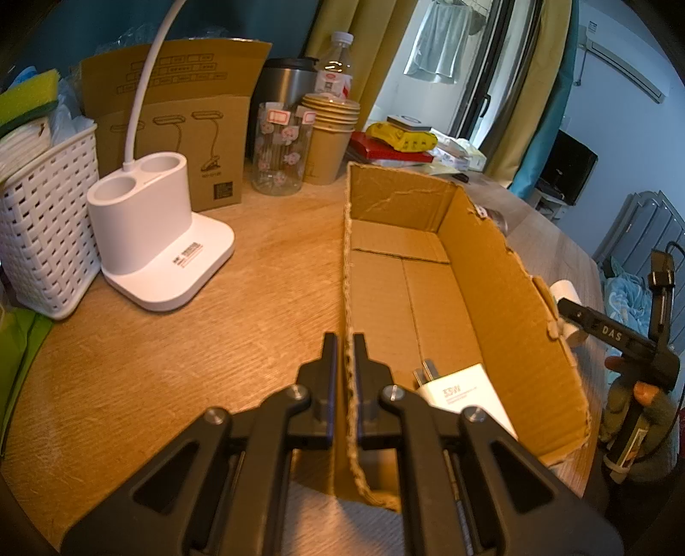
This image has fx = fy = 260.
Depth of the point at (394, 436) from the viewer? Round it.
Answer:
Approximately 0.07 m
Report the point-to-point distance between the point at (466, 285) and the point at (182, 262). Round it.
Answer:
Approximately 0.24 m
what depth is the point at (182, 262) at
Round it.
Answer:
Approximately 0.17 m
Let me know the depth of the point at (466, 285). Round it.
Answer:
Approximately 0.22 m
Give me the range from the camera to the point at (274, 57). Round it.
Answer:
Approximately 0.26 m
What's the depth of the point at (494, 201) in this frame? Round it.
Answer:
Approximately 0.47 m
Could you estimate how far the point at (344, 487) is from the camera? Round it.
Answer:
Approximately 0.10 m
